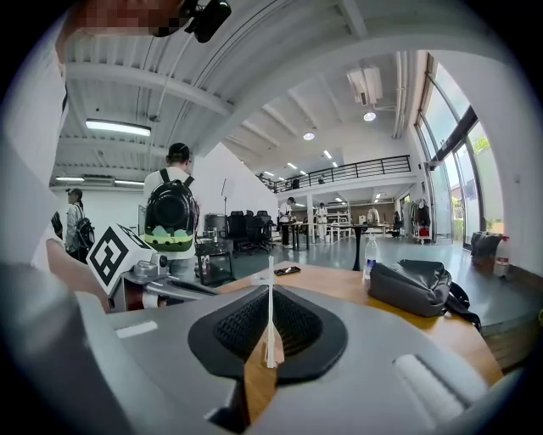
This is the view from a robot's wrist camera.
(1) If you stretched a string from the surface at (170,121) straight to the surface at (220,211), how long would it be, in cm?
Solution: About 220.6 centimetres.
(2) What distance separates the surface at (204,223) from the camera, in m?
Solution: About 2.666 metres.
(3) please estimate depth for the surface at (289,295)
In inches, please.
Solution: About 3.4 inches.
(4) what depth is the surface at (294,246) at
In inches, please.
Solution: About 140.5 inches.
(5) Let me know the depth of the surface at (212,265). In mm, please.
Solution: About 1989 millimetres.
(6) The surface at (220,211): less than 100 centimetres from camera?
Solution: No.
